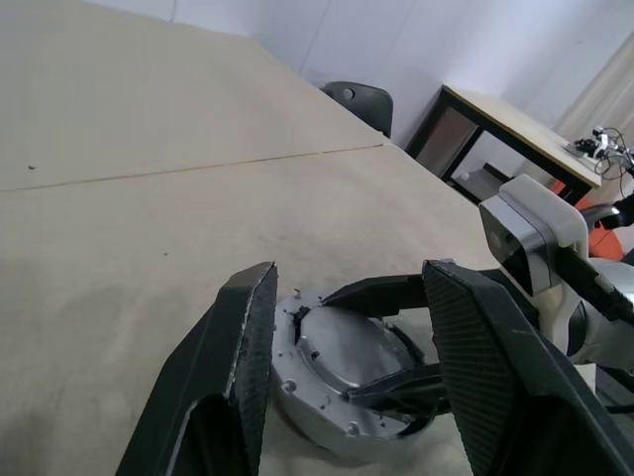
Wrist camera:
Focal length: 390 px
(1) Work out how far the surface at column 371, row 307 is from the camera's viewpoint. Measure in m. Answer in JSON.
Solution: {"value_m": 0.241}
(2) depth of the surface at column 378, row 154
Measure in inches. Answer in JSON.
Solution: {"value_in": 23.1}
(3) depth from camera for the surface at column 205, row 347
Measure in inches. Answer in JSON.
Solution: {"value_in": 2.6}
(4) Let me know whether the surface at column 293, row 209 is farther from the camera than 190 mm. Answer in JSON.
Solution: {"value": true}
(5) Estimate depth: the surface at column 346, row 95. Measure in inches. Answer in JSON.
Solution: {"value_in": 38.1}
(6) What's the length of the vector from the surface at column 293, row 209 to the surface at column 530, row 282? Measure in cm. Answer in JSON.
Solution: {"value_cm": 21.9}
